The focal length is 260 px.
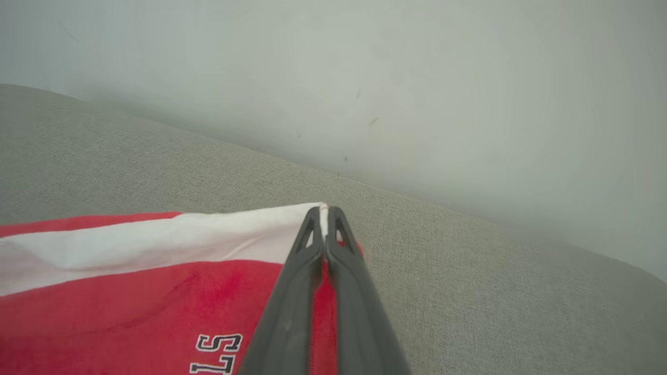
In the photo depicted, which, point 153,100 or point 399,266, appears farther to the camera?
point 153,100

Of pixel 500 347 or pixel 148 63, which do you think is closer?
pixel 500 347

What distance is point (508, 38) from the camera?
243 mm

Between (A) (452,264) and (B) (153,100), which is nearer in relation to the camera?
(A) (452,264)

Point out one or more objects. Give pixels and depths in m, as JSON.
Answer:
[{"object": "pale wall", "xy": [365, 78], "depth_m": 0.319}]

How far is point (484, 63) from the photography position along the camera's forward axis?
0.265m

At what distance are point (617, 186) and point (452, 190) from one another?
19.8cm

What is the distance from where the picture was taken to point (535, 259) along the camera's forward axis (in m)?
0.262

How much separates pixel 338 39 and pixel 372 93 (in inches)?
2.99

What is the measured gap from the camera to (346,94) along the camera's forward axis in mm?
343

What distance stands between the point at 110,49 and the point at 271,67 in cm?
31.0

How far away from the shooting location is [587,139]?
0.926ft

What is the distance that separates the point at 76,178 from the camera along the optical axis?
240mm

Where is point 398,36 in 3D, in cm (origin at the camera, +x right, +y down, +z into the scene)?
(7.2, -16.3, 27.4)

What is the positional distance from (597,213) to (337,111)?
396mm

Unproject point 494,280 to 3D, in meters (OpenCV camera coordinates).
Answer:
(0.151, 0.088, 0.234)

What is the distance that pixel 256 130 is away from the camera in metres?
0.445

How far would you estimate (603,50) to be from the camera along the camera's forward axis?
223mm
